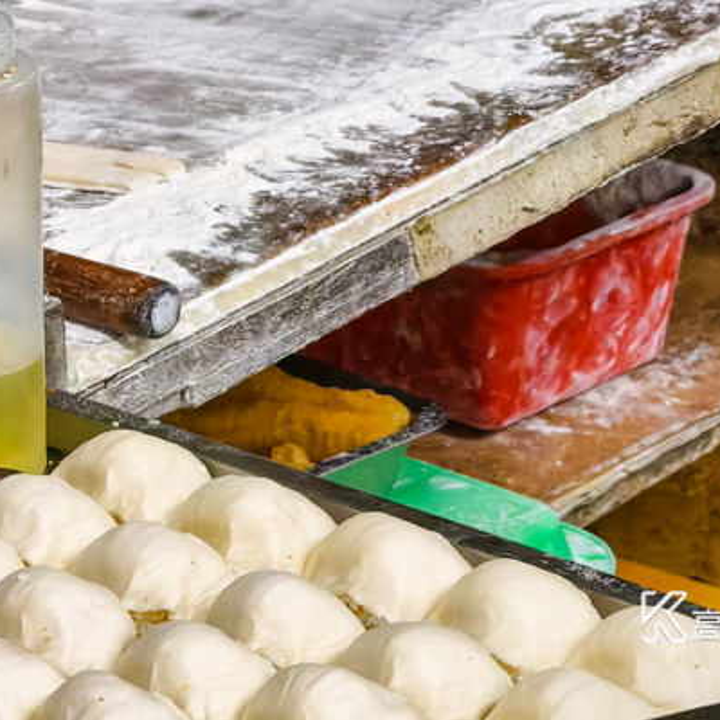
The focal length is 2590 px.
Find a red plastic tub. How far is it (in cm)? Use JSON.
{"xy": [539, 305], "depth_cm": 155.1}
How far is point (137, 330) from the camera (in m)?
1.220
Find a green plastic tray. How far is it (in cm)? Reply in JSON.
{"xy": [495, 513], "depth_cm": 141.1}
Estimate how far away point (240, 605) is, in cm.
104.0
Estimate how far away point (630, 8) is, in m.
1.587
